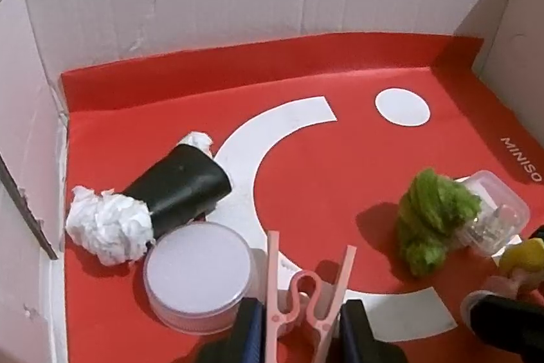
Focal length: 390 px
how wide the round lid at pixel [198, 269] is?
37 millimeters.
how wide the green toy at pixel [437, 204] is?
24 millimeters.
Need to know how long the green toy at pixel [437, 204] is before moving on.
35 millimeters.
